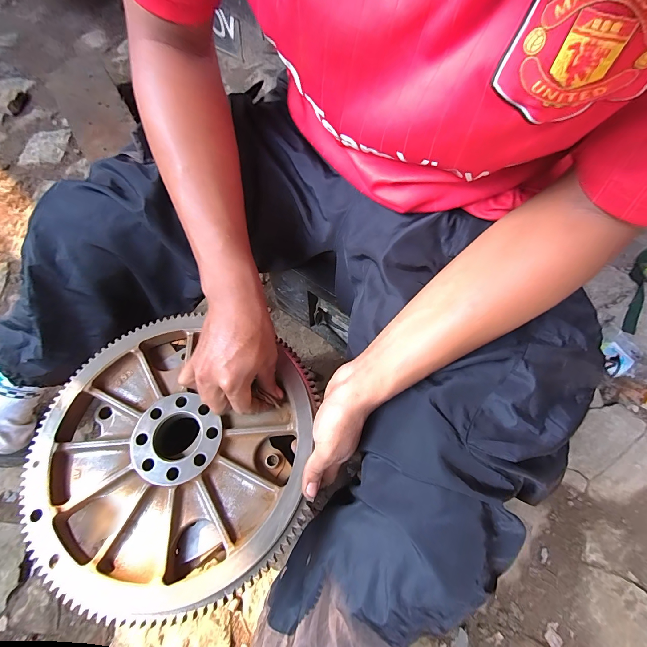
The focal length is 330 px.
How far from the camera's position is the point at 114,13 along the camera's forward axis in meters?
1.156

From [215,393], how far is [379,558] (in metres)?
0.221

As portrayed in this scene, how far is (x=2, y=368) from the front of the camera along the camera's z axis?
1.667 feet

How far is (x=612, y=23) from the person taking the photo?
0.437ft

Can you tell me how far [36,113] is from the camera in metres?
1.029

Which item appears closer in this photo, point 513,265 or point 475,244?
point 513,265

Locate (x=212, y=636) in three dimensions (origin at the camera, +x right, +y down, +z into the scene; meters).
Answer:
(-0.168, 0.472, 0.492)

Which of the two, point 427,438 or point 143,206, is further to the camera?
point 143,206

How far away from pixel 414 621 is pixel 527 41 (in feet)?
1.380

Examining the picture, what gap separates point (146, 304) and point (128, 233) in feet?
0.404

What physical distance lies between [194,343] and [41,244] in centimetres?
22.3

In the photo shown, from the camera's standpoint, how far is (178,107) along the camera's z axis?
0.293 metres

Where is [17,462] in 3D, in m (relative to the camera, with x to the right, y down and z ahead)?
(-0.552, 0.251, 0.586)

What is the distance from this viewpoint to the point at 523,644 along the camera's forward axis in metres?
0.480

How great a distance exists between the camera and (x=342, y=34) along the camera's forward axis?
0.670ft

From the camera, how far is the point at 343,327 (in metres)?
0.608

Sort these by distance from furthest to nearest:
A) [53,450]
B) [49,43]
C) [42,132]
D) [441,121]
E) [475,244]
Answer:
[49,43] > [42,132] > [53,450] > [475,244] > [441,121]

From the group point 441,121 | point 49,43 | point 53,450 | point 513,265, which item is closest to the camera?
point 441,121

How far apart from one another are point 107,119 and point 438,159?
1.030m

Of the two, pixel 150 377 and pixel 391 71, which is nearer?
pixel 391 71

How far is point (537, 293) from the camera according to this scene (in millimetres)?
261

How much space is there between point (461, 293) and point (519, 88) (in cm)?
14.8

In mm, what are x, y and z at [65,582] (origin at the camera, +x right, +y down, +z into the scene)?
(-240, 241, 303)
